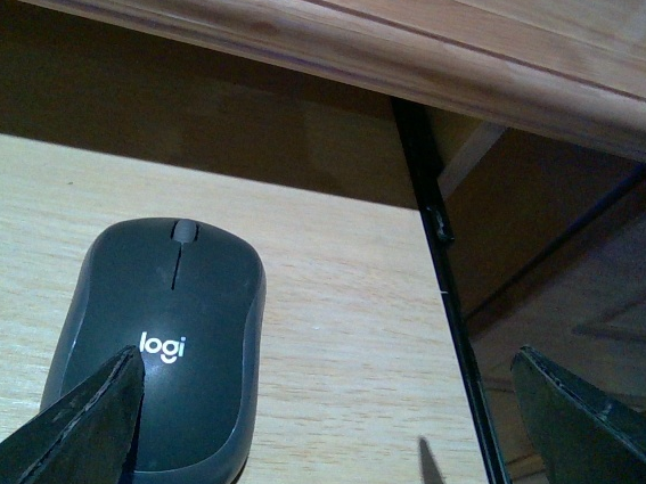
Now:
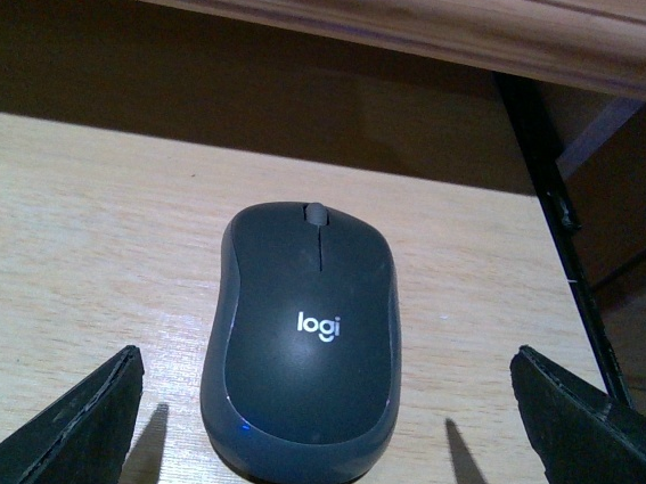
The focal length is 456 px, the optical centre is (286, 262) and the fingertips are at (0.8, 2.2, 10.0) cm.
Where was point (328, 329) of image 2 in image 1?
[172, 350]
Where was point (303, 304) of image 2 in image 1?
[148, 324]
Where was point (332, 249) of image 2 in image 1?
[190, 268]
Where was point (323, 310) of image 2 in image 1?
[169, 330]
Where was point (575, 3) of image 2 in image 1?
[429, 31]
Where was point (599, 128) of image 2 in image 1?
[472, 149]
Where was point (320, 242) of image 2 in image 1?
[179, 260]
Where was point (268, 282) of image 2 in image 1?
[114, 302]
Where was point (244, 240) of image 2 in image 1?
[100, 258]
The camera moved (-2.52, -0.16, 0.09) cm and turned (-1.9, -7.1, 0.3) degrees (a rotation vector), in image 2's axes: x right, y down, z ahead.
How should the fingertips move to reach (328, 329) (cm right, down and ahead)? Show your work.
In image 1: (172, 350)
Lens distortion: small
With the camera's turn undone = (172, 350) rotated by (1.9, 7.1, -0.3) degrees = (231, 333)
Shift in x = 231 − 328 = -97 px
Pixels from centre = 231 − 286 = -55 px
Depth = (focal length × move right − pixels from centre × move ahead) ÷ shift = (456 × (-2.52) − (-55) × 0.09) ÷ (-97) = (-1149.12 − (-4.95)) ÷ (-97) = -1144.17 ÷ (-97) = 11.8 cm
Right of the camera = (x − centre x) × depth ÷ focal length = (328 − 286) × 11.8 ÷ 456 = 1.1 cm
Down from the camera = (y − centre y) × depth ÷ focal length = (329 − 262) × 11.8 ÷ 456 = 1.7 cm
Offset = (right, down, depth) − fingertips = (1.1, 1.7, 11.8) − (0.8, 2.2, 10.0) = (0.3, -0.5, 1.8) cm
Between the fingers? no
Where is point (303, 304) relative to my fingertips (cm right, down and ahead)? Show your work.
In image 1: (148, 324)
Lens distortion: small
With the camera's turn undone = (148, 324) rotated by (1.9, 7.1, -0.3) degrees = (208, 308)
Shift in x = 208 − 303 = -95 px
Pixels from centre = 208 − 286 = -78 px
Depth = (focal length × move right − pixels from centre × move ahead) ÷ shift = (456 × (-2.52) − (-78) × 0.09) ÷ (-95) = (-1149.12 − (-7.02)) ÷ (-95) = -1142.1 ÷ (-95) = 12.0 cm
Right of the camera = (x − centre x) × depth ÷ focal length = (303 − 286) × 12.0 ÷ 456 = 0.4 cm
Down from the camera = (y − centre y) × depth ÷ focal length = (304 − 262) × 12.0 ÷ 456 = 1.1 cm
Offset = (right, down, depth) − fingertips = (0.4, 1.1, 12.0) − (0.8, 2.2, 10.0) = (-0.4, -1.1, 2.0) cm
Between the fingers? no
